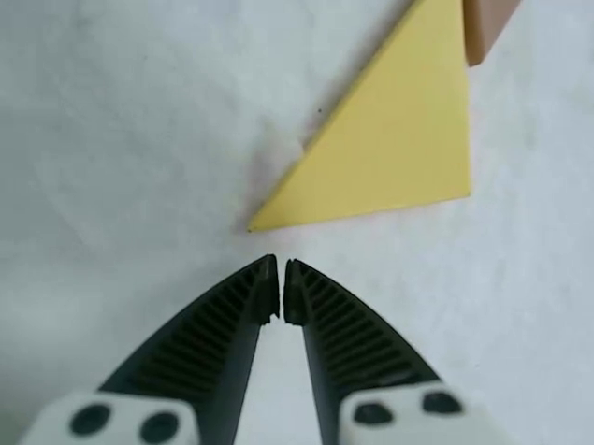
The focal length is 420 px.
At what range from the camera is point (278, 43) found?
13.5 centimetres

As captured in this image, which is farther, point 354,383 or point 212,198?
point 212,198

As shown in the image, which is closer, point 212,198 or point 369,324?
point 369,324

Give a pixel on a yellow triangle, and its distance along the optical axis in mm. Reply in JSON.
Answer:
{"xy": [391, 147], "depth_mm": 141}

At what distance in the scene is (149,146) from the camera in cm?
13.5

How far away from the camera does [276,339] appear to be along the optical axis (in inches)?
5.97

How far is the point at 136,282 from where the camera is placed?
0.14 metres

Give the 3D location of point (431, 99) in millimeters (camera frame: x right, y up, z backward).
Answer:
(44, 40, -140)

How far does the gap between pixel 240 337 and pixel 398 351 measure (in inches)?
1.42

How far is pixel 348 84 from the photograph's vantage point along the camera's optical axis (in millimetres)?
140

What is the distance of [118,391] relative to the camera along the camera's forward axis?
3.26 inches

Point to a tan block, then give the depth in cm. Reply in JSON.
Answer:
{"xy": [485, 21], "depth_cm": 13.5}

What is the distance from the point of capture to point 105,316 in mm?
141

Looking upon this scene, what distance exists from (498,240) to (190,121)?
11.7 centimetres

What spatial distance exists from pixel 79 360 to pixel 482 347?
145 mm

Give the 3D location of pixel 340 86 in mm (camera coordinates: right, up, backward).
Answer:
(14, 45, -140)

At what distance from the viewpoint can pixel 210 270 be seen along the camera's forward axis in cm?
14.4

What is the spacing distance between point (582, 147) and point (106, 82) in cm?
16.6
